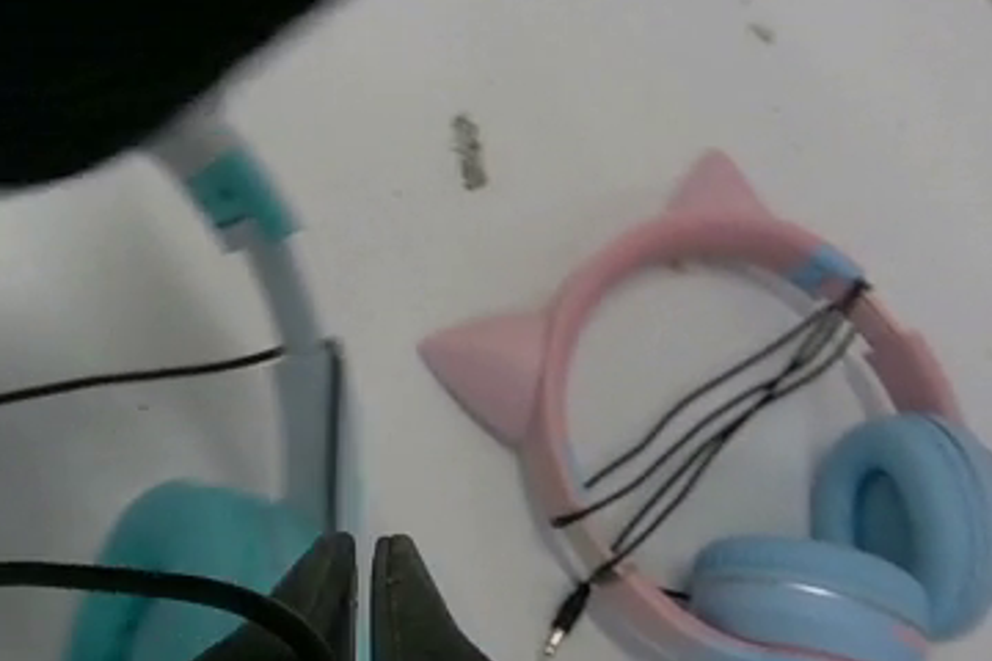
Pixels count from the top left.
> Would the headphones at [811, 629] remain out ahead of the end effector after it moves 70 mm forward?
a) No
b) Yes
b)
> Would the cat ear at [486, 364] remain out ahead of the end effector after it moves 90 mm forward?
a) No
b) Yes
b)
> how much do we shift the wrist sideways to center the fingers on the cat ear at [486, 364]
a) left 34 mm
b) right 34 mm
b)
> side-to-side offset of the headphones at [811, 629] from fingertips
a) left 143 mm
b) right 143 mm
b)
